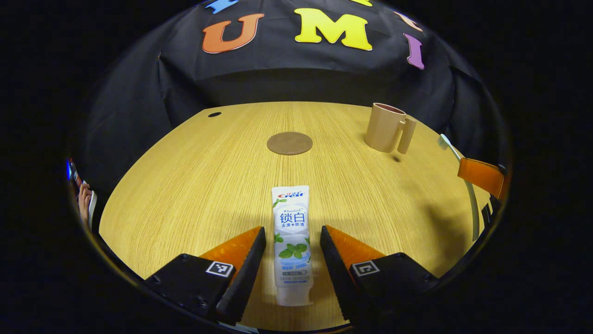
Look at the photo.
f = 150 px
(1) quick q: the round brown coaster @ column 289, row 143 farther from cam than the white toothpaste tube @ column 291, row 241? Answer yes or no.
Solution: yes
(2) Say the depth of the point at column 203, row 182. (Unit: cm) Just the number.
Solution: 20.0
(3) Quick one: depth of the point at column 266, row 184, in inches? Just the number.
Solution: 8.0
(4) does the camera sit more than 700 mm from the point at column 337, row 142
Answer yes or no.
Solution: no
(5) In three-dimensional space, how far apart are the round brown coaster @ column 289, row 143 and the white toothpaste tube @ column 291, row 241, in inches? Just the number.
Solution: 8.5
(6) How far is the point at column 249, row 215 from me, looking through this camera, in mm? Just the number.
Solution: 163
